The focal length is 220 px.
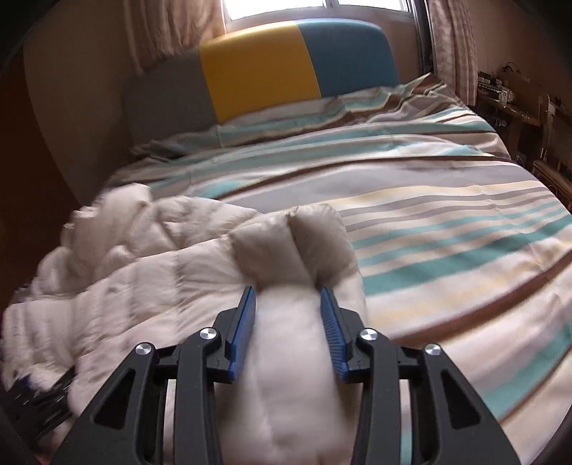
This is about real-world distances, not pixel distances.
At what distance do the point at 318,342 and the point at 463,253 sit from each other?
0.15 metres

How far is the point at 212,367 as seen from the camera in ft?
0.21

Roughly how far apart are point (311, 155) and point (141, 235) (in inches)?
12.85

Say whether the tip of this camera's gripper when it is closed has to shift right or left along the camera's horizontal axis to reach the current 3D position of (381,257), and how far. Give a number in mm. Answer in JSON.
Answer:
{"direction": "right", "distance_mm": 79}

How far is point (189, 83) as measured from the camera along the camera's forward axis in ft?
1.94

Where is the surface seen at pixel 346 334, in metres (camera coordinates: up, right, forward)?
(-0.037, 0.025, 0.080)

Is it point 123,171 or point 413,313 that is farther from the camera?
point 123,171

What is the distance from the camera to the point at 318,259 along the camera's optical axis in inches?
4.94

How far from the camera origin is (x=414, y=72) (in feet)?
2.65

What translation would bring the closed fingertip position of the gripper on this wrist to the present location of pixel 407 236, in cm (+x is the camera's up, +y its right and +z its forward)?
(4.0, 10.9, 4.7)

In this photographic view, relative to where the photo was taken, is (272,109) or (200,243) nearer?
(200,243)

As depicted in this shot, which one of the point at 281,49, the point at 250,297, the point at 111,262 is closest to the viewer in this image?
the point at 250,297

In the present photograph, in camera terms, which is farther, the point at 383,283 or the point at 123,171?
the point at 123,171

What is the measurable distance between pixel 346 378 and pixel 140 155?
87.8 centimetres

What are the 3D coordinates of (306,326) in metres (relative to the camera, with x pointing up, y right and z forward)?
(-0.043, 0.011, 0.104)

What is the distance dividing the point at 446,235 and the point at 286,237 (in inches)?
6.02

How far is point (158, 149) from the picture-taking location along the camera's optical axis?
0.64 meters

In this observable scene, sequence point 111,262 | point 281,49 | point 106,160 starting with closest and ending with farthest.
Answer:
point 111,262
point 281,49
point 106,160

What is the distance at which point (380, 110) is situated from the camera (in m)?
0.60

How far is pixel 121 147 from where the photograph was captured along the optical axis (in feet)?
2.51

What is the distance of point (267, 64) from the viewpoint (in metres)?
0.59

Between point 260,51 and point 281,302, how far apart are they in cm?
81.9

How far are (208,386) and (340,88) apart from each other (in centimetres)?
88.0

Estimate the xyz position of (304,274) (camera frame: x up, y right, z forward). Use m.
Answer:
(-0.019, 0.012, 0.125)

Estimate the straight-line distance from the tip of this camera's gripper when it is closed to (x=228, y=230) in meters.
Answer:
0.08

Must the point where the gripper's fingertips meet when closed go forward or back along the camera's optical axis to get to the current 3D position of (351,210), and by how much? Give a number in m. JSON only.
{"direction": "forward", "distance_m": 0.080}

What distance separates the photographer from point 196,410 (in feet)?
0.14
